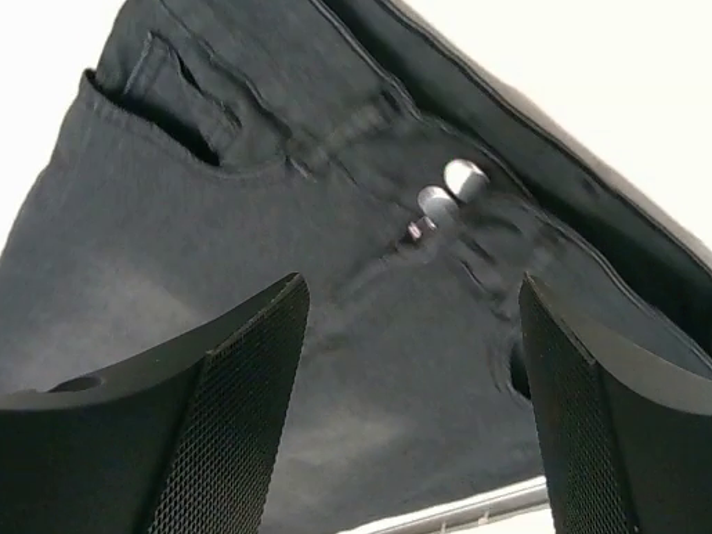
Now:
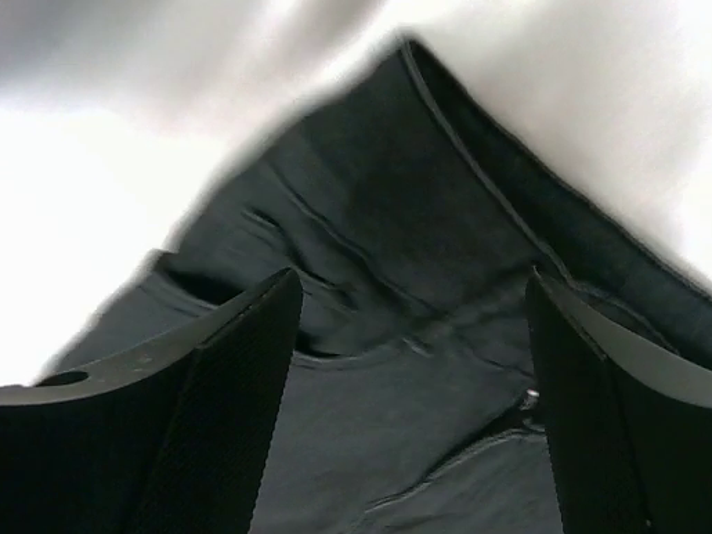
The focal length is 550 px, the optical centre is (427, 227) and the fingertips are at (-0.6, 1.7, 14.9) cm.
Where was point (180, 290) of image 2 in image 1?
[111, 105]
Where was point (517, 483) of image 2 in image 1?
[409, 312]
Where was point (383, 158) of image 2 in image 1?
out of view
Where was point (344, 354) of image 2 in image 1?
[242, 170]
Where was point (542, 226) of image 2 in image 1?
[384, 55]
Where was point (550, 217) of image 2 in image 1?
[387, 42]
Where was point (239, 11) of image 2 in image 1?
out of view
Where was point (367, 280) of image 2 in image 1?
[249, 102]
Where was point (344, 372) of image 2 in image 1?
[247, 189]
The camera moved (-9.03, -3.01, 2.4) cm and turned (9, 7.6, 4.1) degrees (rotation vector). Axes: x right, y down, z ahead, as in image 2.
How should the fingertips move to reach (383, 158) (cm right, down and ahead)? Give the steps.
Same point in image 1: out of view, so can't triangulate
Depth by eye ≈ 18.5 cm
Right of the camera = (x − centre x) × depth ÷ focal length = (383 − 427) × 18.5 ÷ 550 = -1.5 cm
Down from the camera = (y − centre y) × depth ÷ focal length = (158 − 227) × 18.5 ÷ 550 = -2.3 cm
Offset = (right, down, depth) − fingertips = (-1.5, -2.3, 18.5) − (-0.6, 1.7, 14.9) = (-0.9, -4.0, 3.6) cm
Would closing now pinch that exact spot? no
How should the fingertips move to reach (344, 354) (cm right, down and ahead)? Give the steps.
Same point in image 1: (242, 170)
Lens distortion: small
Without the rotation = (242, 170) rotated by (-9, -7.6, -4.1) degrees = (156, 273)
Disparity in x = 156 − 344 = -188 px
Pixels from centre = 156 − 427 = -271 px
Depth = (focal length × move right − pixels from centre × move ahead) ÷ disparity = (550 × (-9.03) − (-271) × 2.4) ÷ (-188) = (-4966.5 − (-650.4)) ÷ (-188) = -4316.1 ÷ (-188) = 23.0 cm
Right of the camera = (x − centre x) × depth ÷ focal length = (344 − 427) × 23.0 ÷ 550 = -3.5 cm
Down from the camera = (y − centre y) × depth ÷ focal length = (354 − 227) × 23.0 ÷ 550 = 5.3 cm
Offset = (right, down, depth) − fingertips = (-3.5, 5.3, 23.0) − (-0.6, 1.7, 14.9) = (-2.9, 3.6, 8.1) cm
Would closing now pinch that exact spot? no
